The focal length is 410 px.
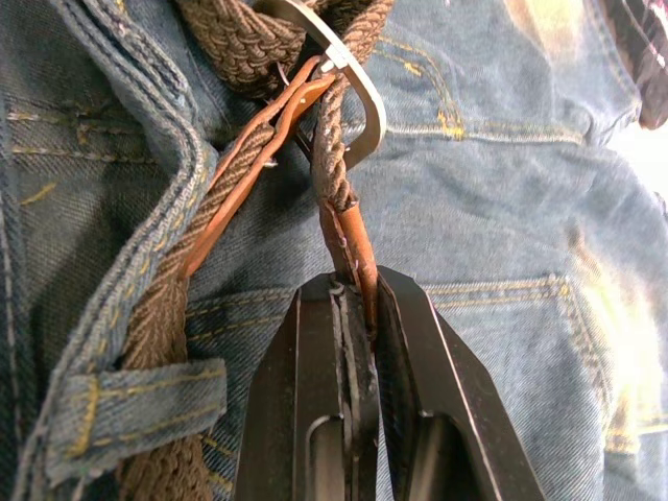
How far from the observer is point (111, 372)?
2.50 inches

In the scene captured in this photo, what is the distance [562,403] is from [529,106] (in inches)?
6.60

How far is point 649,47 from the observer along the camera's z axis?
37.9 cm

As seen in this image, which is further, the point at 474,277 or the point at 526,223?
the point at 526,223

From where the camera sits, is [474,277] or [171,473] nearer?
[171,473]

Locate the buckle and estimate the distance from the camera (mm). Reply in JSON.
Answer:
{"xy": [351, 78], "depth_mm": 106}

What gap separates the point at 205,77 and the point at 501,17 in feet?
0.71

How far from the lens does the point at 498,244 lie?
202 mm

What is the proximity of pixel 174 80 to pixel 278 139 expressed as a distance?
0.083ft

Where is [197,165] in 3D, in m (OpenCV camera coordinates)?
(-0.026, -0.016, 0.080)

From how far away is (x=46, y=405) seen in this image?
0.192 feet

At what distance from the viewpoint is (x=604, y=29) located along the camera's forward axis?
0.38m

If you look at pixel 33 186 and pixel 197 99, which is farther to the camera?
pixel 197 99

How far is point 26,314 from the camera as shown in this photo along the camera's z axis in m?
0.08

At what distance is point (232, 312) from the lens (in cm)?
10.9

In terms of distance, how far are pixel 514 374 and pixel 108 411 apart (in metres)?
0.17

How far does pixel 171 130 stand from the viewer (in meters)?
0.08

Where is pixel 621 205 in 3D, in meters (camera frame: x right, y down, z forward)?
(0.214, -0.032, 0.303)
